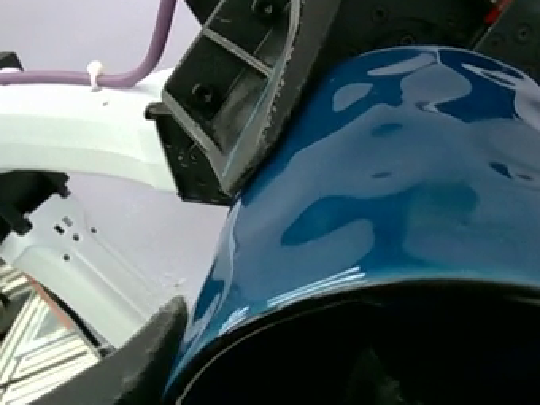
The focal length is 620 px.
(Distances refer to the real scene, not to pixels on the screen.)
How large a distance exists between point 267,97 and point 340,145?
32 millimetres

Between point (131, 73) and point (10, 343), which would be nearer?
point (131, 73)

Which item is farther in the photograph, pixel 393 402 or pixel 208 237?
pixel 208 237

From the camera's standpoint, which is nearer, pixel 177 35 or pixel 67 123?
pixel 67 123

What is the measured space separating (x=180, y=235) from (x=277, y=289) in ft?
2.53

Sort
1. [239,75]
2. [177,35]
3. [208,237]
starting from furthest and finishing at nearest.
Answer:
1. [208,237]
2. [177,35]
3. [239,75]

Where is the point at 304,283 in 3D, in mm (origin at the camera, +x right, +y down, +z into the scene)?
(4, 10, 79)

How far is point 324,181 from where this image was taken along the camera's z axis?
0.324 feet

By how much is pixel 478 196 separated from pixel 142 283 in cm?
44.9

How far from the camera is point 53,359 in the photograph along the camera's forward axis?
99.4 cm

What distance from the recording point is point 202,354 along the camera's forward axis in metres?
0.09

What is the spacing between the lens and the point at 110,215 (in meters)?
0.82

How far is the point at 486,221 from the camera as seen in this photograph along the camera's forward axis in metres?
0.08

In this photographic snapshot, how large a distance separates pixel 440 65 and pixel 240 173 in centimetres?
4.5

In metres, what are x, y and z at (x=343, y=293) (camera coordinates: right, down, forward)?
(0.009, 0.011, 0.075)

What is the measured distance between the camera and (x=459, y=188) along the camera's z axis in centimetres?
8.8

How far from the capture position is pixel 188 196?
352mm

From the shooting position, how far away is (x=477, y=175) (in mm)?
91

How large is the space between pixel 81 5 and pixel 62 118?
36.0 centimetres

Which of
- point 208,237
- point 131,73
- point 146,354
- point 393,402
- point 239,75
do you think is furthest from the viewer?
point 208,237

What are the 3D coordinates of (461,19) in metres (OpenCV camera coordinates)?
(0.065, -0.062, 0.212)

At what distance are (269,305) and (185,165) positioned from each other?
0.26 metres

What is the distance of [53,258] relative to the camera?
0.47 m
